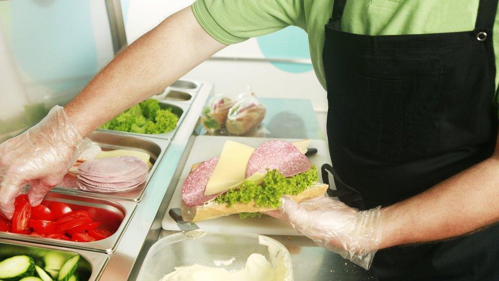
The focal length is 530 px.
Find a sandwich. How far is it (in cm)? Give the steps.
Position in the image: (249, 180)
Edges: (182, 196), (315, 166)
Apparent size = √((315 - 182)² + (196 - 166)²) = 136 px
Real size ≈ 22.0 cm
Distance from the camera = focal length · real size / apparent size = 530 · 22.0 / 136 = 85.7 cm
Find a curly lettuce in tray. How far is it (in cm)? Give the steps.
Position in the image: (143, 119)
Edges: (101, 126), (177, 116)
Apparent size = √((177 - 101)² + (126 - 116)²) = 77 px
Real size ≈ 16.3 cm
Distance from the camera = focal length · real size / apparent size = 530 · 16.3 / 77 = 112.2 cm
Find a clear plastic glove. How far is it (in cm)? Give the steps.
Position in the image: (335, 227)
Edges: (280, 205), (379, 244)
Apparent size = √((379 - 280)² + (244 - 205)²) = 106 px
Real size ≈ 15.3 cm
Distance from the camera = focal length · real size / apparent size = 530 · 15.3 / 106 = 76.5 cm
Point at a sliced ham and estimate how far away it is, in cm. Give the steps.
Position in the image: (112, 174)
Edges: (76, 177), (148, 171)
Apparent size = √((148 - 76)² + (177 - 171)²) = 72 px
Real size ≈ 12.1 cm
Distance from the camera = focal length · real size / apparent size = 530 · 12.1 / 72 = 89.1 cm
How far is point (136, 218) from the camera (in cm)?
82.0
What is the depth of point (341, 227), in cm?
76.0
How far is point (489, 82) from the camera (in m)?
0.693
